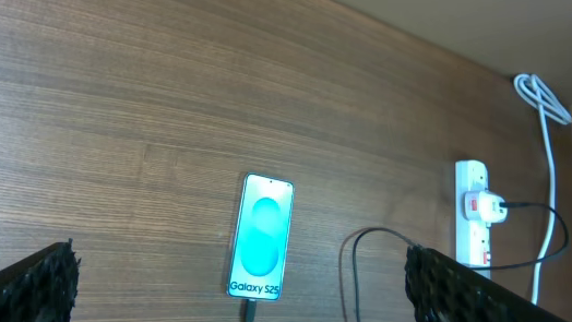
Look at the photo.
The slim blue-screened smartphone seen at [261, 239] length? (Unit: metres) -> 0.144
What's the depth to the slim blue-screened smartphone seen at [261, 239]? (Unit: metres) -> 0.434
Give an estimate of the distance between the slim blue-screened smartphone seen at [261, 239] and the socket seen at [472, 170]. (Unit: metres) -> 0.411
